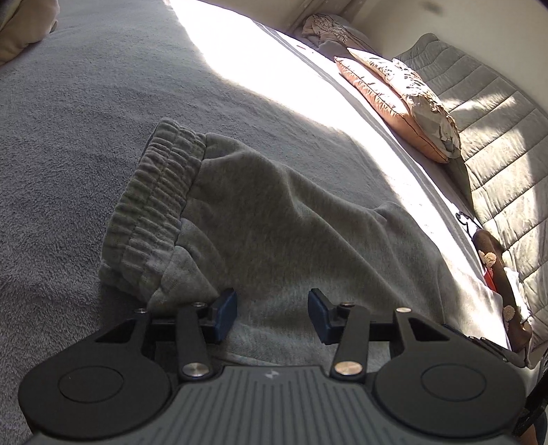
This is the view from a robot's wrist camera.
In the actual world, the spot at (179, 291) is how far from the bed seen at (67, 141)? ~172 mm
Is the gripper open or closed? The gripper is open, with its two fingers apart.
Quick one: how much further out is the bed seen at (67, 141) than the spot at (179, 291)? ~50 mm
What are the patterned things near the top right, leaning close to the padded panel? Pillows or cushions
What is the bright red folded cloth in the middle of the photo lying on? The cloth is grey, not red; it's on a bed.
